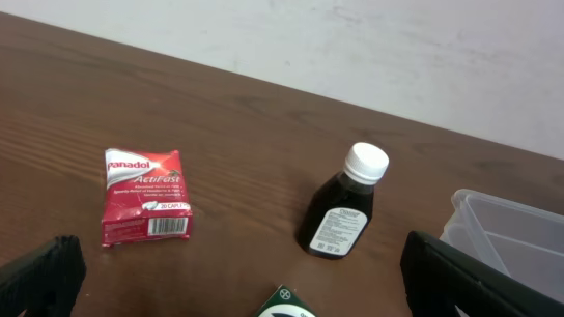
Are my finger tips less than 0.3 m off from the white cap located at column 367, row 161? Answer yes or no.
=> yes
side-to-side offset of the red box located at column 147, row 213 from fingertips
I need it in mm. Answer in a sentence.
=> Centering the tool tip on the red box located at column 147, row 213 calls for a sideways translation of 68 mm left.
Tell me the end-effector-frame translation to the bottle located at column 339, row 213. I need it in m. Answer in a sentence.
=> The gripper should go 0.086 m right, 0.111 m down and 0.148 m forward.
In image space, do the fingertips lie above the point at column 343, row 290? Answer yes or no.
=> Yes.
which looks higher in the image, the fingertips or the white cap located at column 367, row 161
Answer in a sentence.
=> The white cap located at column 367, row 161 is higher in the image.
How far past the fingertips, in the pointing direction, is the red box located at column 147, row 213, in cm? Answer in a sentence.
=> Along the tool axis, the red box located at column 147, row 213 sits beyond the tool tip by 13.8 cm.
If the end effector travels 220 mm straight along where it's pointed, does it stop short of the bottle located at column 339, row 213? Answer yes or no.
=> no
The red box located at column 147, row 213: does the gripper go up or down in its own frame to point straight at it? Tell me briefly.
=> Move the gripper down.
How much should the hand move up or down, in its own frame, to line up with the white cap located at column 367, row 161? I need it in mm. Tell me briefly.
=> It's 60 mm down in the gripper's frame.
